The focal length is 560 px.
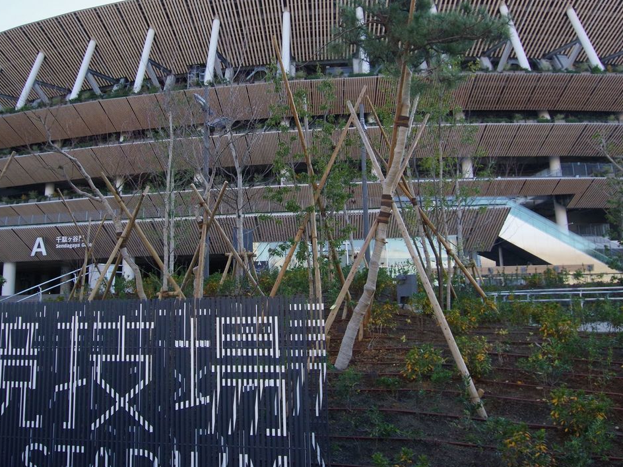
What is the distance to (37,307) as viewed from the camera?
224 inches

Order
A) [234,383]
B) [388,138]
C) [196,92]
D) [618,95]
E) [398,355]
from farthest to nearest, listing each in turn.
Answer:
[618,95], [196,92], [388,138], [398,355], [234,383]

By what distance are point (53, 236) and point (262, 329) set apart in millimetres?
25684

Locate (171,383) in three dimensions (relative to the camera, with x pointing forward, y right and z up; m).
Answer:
(5.25, -1.34, -1.44)

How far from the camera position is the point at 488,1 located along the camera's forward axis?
34.6 m

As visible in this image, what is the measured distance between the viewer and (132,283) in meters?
16.1

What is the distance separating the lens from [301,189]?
13.7m

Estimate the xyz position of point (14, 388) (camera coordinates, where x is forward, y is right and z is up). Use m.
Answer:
(5.53, -3.08, -1.61)

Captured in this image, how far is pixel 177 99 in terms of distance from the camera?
15.7 meters

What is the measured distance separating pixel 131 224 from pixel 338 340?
14.1 feet

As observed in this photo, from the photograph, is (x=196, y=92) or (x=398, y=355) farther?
(x=196, y=92)

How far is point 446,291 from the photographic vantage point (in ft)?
42.1

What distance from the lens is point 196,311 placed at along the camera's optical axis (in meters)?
5.34

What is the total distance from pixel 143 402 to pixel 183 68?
119ft

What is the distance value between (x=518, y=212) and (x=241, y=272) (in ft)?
47.5

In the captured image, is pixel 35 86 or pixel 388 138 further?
pixel 35 86

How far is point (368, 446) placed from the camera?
645cm

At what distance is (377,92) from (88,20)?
63.7 feet

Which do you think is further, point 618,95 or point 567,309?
point 618,95

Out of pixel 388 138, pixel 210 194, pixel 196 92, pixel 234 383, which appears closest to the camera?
pixel 234 383

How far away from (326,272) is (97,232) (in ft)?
17.9

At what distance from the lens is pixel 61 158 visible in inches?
1216

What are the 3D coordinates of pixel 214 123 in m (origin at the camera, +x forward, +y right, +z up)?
(14.03, -2.46, 2.77)
